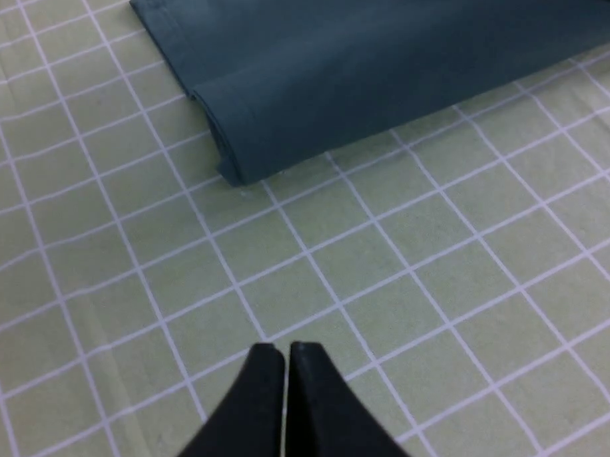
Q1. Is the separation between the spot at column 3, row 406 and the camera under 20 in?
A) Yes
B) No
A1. A)

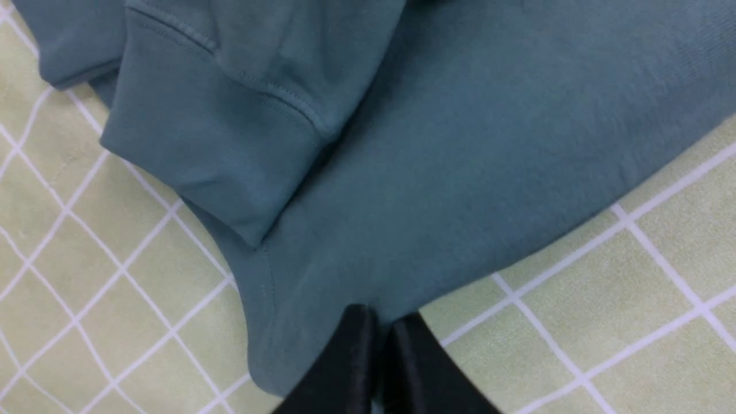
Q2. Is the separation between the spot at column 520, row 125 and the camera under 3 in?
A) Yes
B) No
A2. B)

